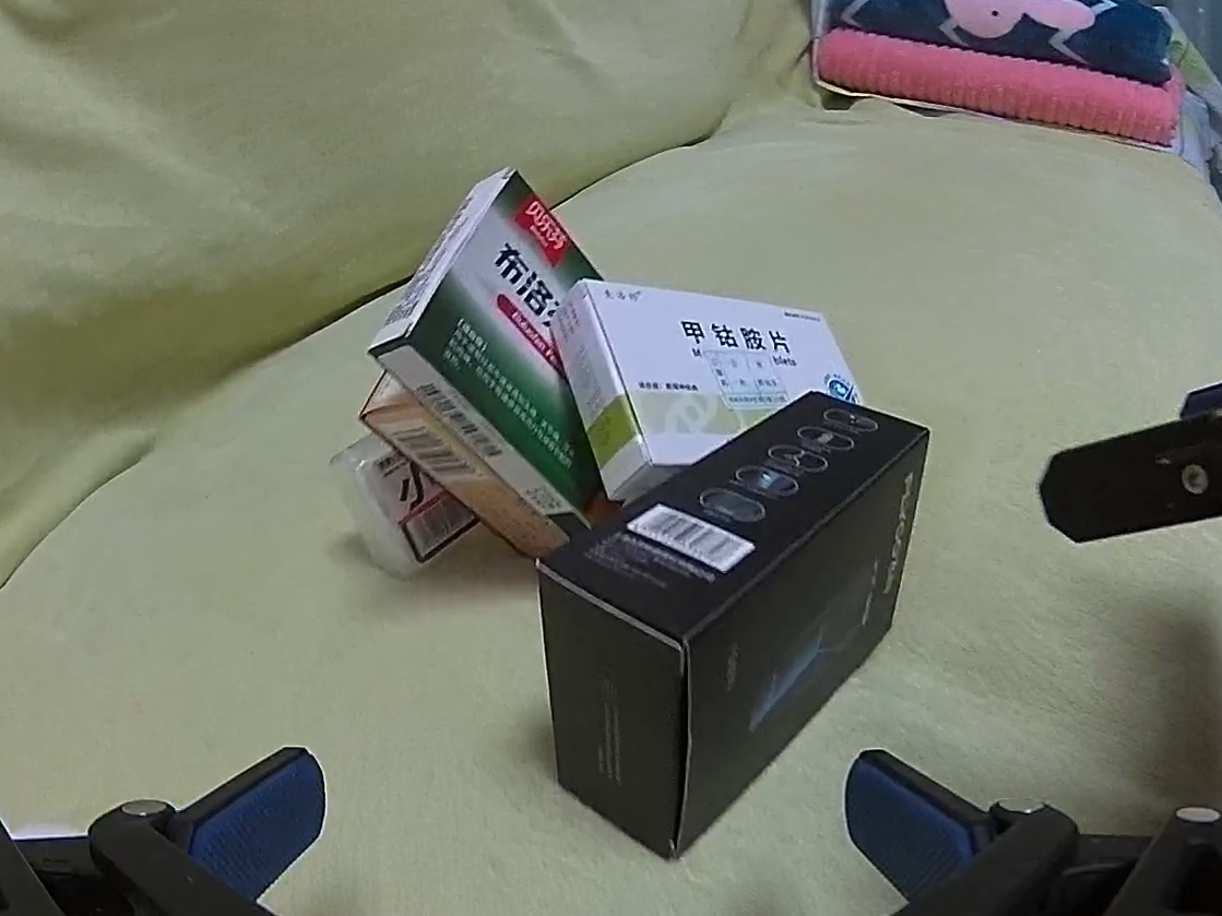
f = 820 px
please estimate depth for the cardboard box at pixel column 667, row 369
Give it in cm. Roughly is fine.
It's roughly 26 centimetres from the lens.
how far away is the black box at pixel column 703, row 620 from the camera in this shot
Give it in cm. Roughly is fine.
Roughly 17 centimetres.
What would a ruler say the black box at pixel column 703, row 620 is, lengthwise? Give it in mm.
It's 138 millimetres long.
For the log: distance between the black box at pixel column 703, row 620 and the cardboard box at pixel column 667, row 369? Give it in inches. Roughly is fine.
About 5 inches, straight-line.
